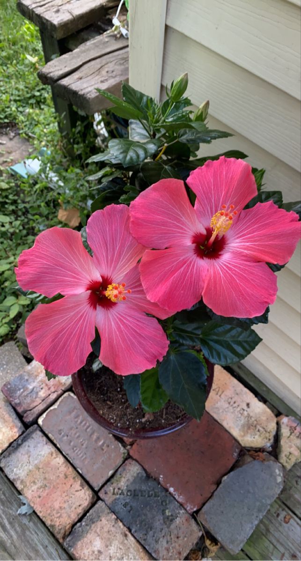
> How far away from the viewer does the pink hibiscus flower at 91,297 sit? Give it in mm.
Roughly 601 mm
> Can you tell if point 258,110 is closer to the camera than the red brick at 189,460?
Yes
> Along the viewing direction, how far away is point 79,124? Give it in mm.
Roughly 1221 mm
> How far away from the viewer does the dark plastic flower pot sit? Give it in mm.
Roughly 860 mm
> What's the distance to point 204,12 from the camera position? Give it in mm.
Roughly 708 mm
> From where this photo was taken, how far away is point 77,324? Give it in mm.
Roughly 591 mm
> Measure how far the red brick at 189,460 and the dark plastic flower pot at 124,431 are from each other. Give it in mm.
Roughly 176 mm
